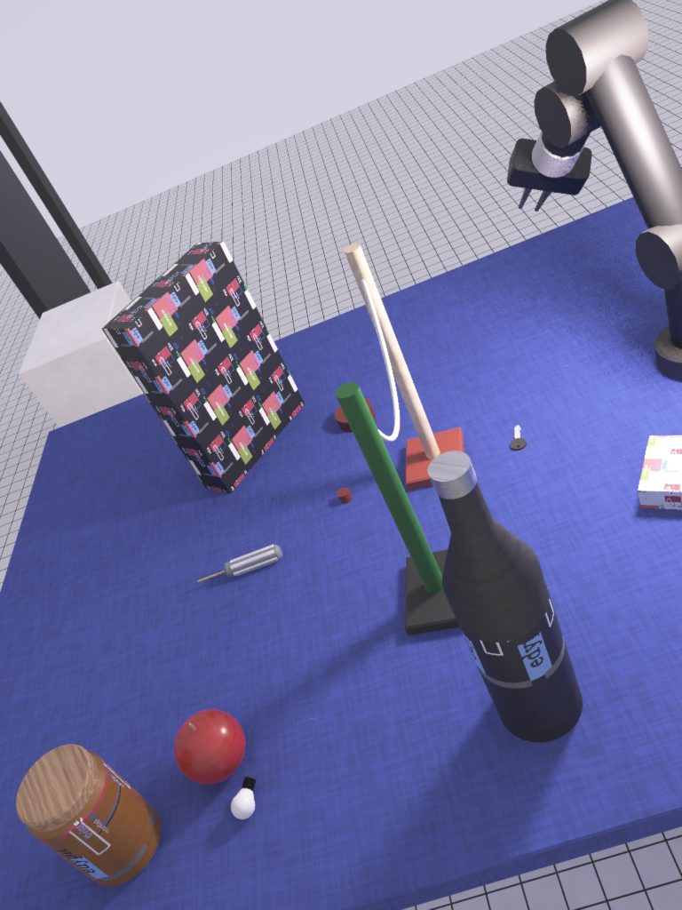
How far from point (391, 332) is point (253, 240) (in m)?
3.078

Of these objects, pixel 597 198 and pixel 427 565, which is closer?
pixel 427 565

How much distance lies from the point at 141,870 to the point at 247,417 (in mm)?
592

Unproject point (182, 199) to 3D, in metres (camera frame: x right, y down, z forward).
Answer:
(-0.934, -1.505, 4.689)

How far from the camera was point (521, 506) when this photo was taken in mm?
906

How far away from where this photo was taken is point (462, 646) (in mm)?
796

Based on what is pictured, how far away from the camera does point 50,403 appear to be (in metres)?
1.837

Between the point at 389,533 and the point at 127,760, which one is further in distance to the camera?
the point at 389,533

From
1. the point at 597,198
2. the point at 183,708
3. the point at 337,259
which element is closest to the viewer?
the point at 183,708

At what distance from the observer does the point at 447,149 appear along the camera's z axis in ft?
12.327

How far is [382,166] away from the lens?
390.2 centimetres

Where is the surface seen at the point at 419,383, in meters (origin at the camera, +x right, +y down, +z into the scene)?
(0.114, -0.104, 1.158)

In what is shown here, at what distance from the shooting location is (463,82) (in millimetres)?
4406

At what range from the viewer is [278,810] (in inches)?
28.98

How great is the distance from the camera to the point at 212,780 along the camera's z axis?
753mm

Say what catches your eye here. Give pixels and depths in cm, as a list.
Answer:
- bottle (504, 610): 58.0 cm
- box (207, 364): 106.2 cm

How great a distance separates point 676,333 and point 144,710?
753 millimetres

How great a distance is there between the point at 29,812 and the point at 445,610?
42.3cm
